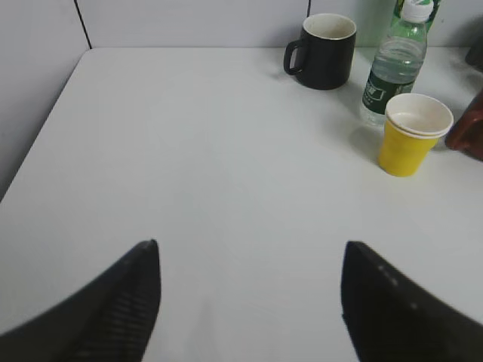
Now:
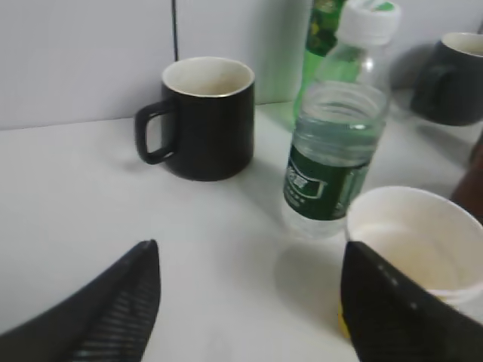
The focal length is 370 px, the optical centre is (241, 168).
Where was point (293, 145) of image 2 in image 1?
[371, 71]
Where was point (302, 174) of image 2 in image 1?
[373, 86]
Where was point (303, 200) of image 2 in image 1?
[371, 101]
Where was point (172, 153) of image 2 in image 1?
[301, 70]
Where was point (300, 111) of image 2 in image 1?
[378, 52]
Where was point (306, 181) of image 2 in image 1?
[375, 90]
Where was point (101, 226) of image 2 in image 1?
[262, 104]
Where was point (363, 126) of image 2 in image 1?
[409, 62]
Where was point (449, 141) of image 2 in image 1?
out of view
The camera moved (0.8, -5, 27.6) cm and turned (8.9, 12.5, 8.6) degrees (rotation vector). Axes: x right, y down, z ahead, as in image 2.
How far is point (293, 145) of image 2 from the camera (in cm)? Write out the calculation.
Match in image 1: (371, 71)
Lens distortion: small
Corrected for the turn = (371, 71) rotated by (-8.9, -12.5, -8.6) degrees = (273, 122)
Shift in y = 122 - 145 = -23 px
Pixels from centre = 122 - 168 = -46 px
Depth = (focal length * move down - pixels from centre * move ahead) / shift = (370 * (-5) - (-46) * 27.6) / (-23) = (-1850 - (-1269.6)) / (-23) = -580.4 / (-23) = 25.2 cm
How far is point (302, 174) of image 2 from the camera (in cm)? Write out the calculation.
Match in image 1: (373, 86)
Lens distortion: small
Corrected for the turn = (373, 86) rotated by (-8.9, -12.5, -8.6) degrees = (277, 136)
Shift in y = 136 - 174 = -38 px
Pixels from centre = 136 - 168 = -32 px
Depth = (focal length * move down - pixels from centre * move ahead) / shift = (370 * (-5) - (-32) * 27.6) / (-38) = (-1850 - (-883.2)) / (-38) = -966.8 / (-38) = 25.4 cm
